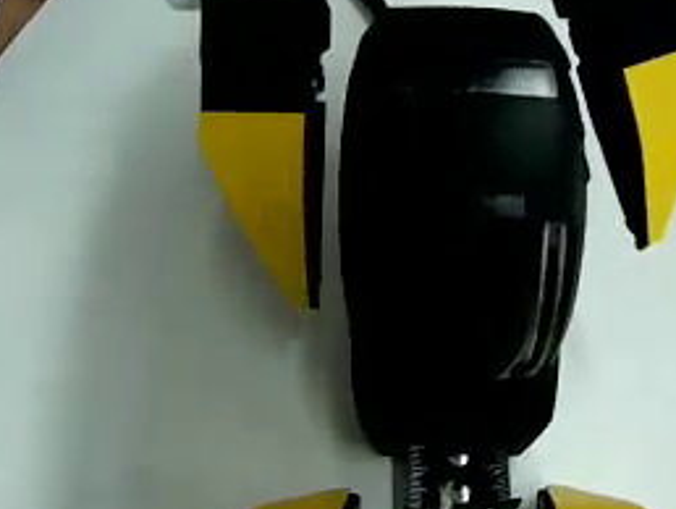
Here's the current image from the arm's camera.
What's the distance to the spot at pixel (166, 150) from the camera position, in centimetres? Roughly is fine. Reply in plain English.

From the viewpoint of this photo, the spot at pixel (166, 150) is 21 cm away.

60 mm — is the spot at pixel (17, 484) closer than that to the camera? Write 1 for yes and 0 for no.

0

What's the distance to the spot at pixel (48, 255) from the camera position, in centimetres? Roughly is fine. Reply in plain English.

The distance between the lens and the spot at pixel (48, 255) is 19 cm.

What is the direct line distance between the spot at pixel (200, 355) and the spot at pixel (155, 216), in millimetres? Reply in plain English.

The direct distance between the spot at pixel (200, 355) and the spot at pixel (155, 216) works out to 61 mm.

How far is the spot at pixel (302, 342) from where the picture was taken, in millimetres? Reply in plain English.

In camera coordinates, the spot at pixel (302, 342) has a depth of 159 mm.

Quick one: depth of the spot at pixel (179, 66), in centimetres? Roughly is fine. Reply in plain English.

Along the camera's viewing axis, the spot at pixel (179, 66) is 25 cm out.

